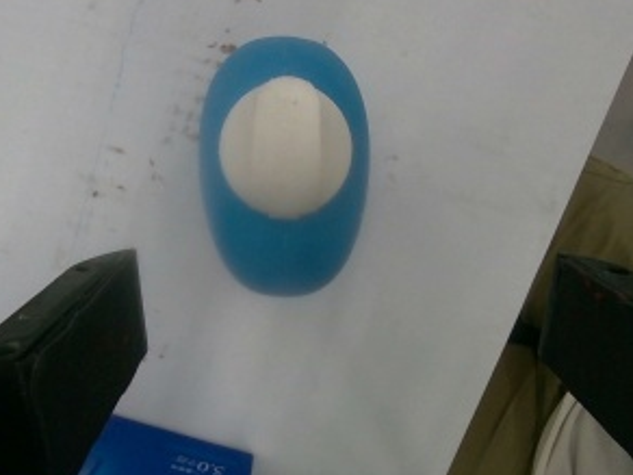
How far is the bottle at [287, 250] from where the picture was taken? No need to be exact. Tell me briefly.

Around 15 cm.

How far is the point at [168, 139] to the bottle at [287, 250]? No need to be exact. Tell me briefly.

Roughly 21 cm.

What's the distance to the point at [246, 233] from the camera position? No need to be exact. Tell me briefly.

Approximately 14 cm.

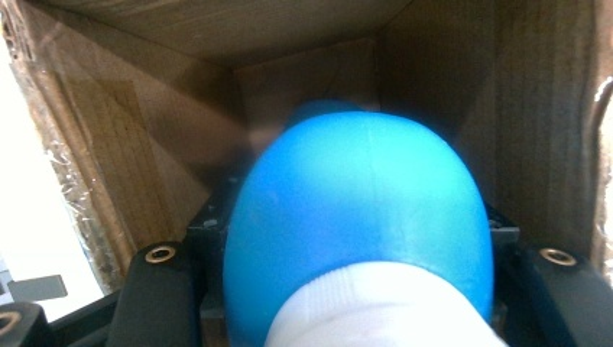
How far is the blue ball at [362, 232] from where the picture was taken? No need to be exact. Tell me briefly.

Around 6 cm.

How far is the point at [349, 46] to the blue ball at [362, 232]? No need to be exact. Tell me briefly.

Roughly 16 cm.

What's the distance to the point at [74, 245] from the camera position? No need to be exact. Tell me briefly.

Approximately 26 cm.

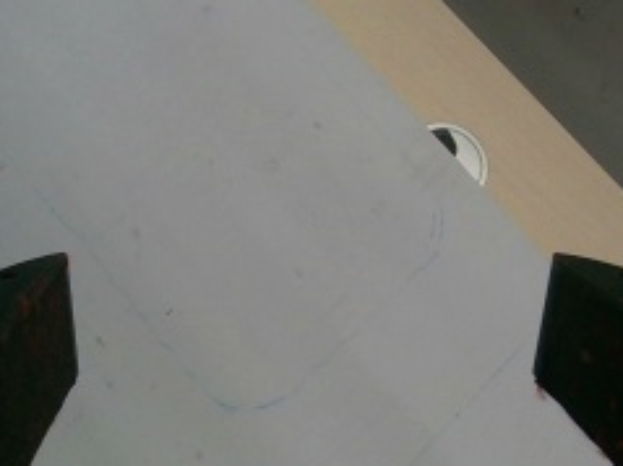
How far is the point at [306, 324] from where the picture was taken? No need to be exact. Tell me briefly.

Around 32 cm.

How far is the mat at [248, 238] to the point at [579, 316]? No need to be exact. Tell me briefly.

Roughly 25 cm.

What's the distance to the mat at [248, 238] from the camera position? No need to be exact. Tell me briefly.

Approximately 33 cm.

